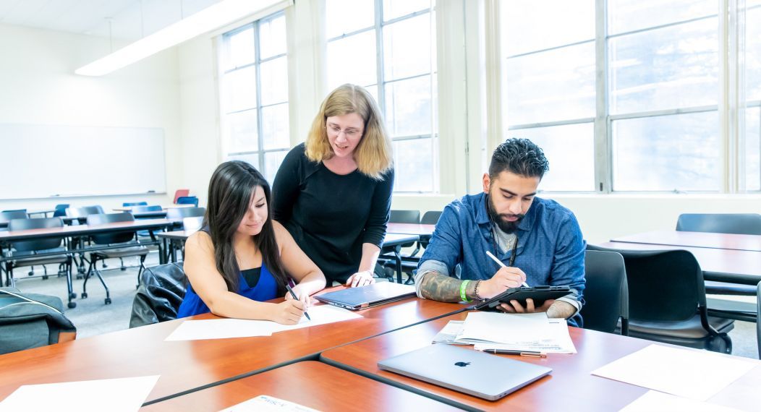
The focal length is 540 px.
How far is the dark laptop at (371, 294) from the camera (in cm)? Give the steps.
Endpoints: (327, 304), (413, 286)
True size ≈ 29.2 cm
Size in the image = √((413 − 327)² + (304 − 286)²) = 88 px
Depth = focal length × true size ÷ size in the image = 540 × 29.2 ÷ 88 = 179.2 cm
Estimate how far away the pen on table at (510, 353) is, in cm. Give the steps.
Endpoints: (482, 350), (547, 354)
True size ≈ 14.0 cm
Size in the image = √((547 − 482)² + (354 − 350)²) = 65 px
Depth = focal length × true size ÷ size in the image = 540 × 14.0 ÷ 65 = 116.3 cm
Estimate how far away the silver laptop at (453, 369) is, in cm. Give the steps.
Endpoints: (378, 363), (550, 373)
True size ≈ 33.2 cm
Size in the image = √((550 − 378)² + (373 − 363)²) = 172 px
Depth = focal length × true size ÷ size in the image = 540 × 33.2 ÷ 172 = 104.2 cm
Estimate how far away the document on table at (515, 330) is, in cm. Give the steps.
Endpoints: (455, 338), (574, 344)
True size ≈ 28.3 cm
Size in the image = √((574 − 455)² + (344 − 338)²) = 119 px
Depth = focal length × true size ÷ size in the image = 540 × 28.3 ÷ 119 = 128.4 cm
